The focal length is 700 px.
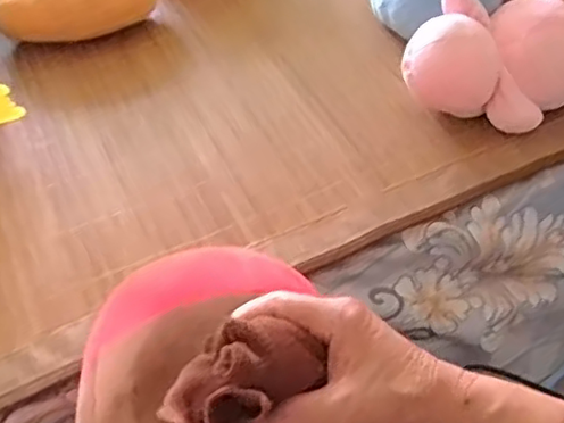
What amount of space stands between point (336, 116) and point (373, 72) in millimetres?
84

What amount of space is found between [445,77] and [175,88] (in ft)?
1.08

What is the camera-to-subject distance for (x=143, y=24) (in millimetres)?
975

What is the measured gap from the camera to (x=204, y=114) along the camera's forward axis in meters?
0.84

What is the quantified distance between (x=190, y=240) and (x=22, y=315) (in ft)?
0.52

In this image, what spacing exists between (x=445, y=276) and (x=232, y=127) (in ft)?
0.96

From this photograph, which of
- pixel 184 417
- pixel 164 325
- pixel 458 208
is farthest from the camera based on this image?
pixel 458 208

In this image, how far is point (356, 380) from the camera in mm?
372

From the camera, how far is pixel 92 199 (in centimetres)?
75.5

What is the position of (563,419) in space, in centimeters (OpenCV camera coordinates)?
(14.7, 10.9, 35.5)

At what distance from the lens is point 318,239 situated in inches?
27.28

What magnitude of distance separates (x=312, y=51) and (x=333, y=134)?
0.517 feet

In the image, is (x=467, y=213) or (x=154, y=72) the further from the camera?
(x=154, y=72)

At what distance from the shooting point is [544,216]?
2.457ft

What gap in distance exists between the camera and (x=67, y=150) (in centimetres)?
81.1

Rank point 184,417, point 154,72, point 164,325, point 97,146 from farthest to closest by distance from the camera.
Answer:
point 154,72, point 97,146, point 164,325, point 184,417

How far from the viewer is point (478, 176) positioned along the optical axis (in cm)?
72.5

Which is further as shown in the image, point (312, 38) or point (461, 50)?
point (312, 38)

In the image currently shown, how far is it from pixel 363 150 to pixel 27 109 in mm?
389

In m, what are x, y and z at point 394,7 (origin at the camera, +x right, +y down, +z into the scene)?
(0.143, -0.262, 0.880)

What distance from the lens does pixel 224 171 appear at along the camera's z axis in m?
0.78

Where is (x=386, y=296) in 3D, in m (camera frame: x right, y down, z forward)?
(0.106, 0.085, 0.705)
